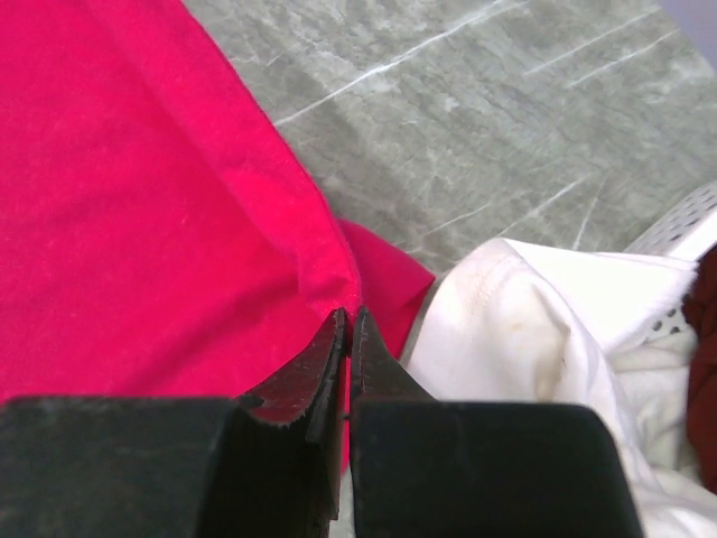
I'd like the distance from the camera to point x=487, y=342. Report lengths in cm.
16.1
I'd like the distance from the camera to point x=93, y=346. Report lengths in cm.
23.1
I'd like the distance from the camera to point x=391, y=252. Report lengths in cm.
23.3
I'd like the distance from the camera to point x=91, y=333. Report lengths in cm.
23.1
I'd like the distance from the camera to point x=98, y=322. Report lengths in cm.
23.1
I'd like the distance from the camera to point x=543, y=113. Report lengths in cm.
25.2
